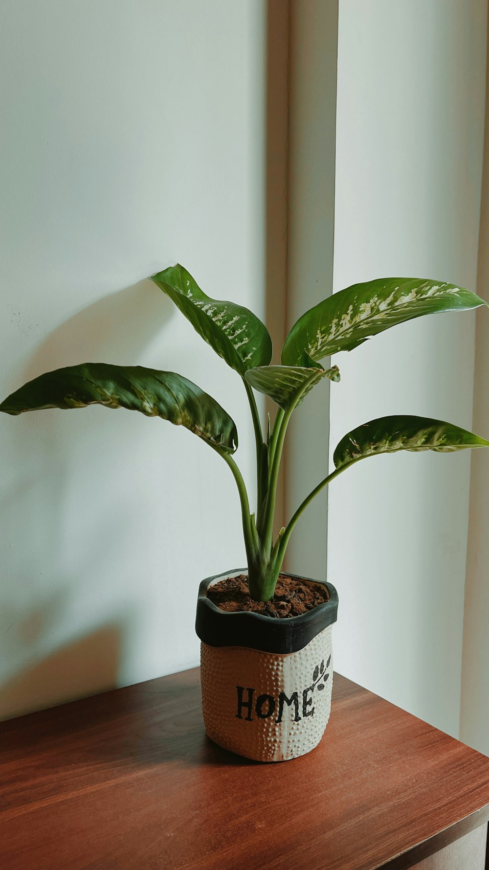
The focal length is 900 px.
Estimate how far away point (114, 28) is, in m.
0.87
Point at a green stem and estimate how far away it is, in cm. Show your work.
Position in the image: (273, 474)
Edges: (264, 551), (282, 410)
Span in pixels = √((282 − 264)² + (551 − 410)²) = 142 px
True span ≈ 13.2 cm
Distance from the camera = focal length × true span ÷ span in pixels = 900 × 13.2 ÷ 142 = 83.7 cm
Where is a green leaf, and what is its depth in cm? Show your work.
Position in the image: (369, 314)
Edges: (285, 340), (468, 289)
Span in pixels = √((468 − 285)² + (340 − 289)²) = 190 px
True span ≈ 16.3 cm
Distance from the camera = focal length × true span ÷ span in pixels = 900 × 16.3 ÷ 190 = 77.2 cm
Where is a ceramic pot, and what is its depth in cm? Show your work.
Position in the image: (265, 676)
Edges: (244, 568), (276, 760)
Span in pixels = √((276 − 244)² + (760 − 568)²) = 195 px
True span ≈ 17.5 cm
Distance from the camera = focal length × true span ÷ span in pixels = 900 × 17.5 ÷ 195 = 80.8 cm
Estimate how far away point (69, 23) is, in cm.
85.0
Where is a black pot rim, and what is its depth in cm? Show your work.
Position in the image: (261, 624)
Edges: (195, 622), (334, 620)
Span in pixels = √((334 − 195)² + (622 − 620)²) = 139 px
True span ≈ 12.3 cm
Distance from the camera = focal length × true span ÷ span in pixels = 900 × 12.3 ÷ 139 = 79.6 cm
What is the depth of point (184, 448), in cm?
97.4
